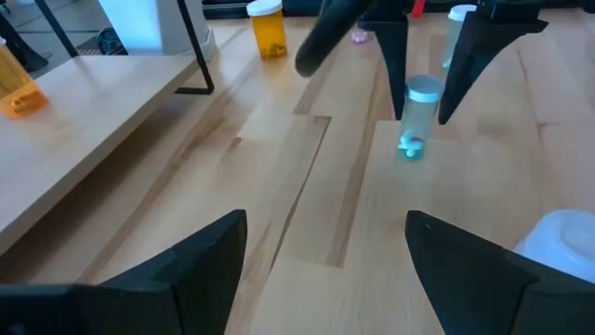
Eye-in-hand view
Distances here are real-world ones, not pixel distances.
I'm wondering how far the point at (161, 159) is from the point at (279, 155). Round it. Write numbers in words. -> Twelve centimetres
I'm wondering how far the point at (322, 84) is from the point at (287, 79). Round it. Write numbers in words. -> Five centimetres
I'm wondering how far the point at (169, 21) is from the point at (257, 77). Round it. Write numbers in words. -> Thirteen centimetres
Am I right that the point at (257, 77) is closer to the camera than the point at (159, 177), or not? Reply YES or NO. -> NO
